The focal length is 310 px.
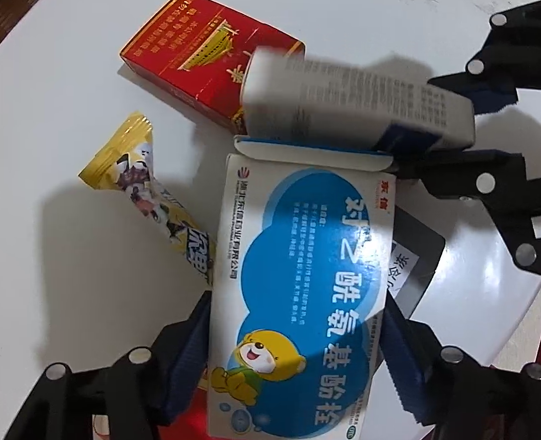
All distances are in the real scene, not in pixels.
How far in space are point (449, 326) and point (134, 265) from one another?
0.582 ft

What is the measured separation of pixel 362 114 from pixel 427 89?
2.9cm

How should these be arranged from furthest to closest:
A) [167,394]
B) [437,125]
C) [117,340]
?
[117,340]
[437,125]
[167,394]

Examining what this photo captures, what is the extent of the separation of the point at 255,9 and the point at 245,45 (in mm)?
52

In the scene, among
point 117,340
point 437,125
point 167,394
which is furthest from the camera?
point 117,340

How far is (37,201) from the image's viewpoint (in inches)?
6.11

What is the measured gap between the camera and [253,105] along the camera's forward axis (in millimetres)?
98

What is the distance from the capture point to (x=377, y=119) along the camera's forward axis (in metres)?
0.093

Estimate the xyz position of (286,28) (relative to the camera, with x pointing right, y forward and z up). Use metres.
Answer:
(0.008, 0.159, 0.115)

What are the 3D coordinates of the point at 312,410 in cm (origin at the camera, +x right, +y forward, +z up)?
(1.5, 10.1, -7.3)

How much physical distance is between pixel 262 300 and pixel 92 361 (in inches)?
5.06

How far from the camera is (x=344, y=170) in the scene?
0.342ft

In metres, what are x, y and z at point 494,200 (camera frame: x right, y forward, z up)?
(0.075, 0.083, 0.006)

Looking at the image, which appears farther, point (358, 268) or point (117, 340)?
point (117, 340)

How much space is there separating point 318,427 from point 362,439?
0.073m

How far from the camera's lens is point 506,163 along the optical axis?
80mm

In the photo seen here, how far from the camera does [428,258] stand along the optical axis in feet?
0.395

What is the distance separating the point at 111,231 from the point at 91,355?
76mm

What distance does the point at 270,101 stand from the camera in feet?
0.314

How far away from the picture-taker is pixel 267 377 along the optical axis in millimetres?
101

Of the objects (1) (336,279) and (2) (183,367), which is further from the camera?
(1) (336,279)

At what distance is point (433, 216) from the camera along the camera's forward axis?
0.489ft

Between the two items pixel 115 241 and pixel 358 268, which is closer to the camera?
pixel 358 268
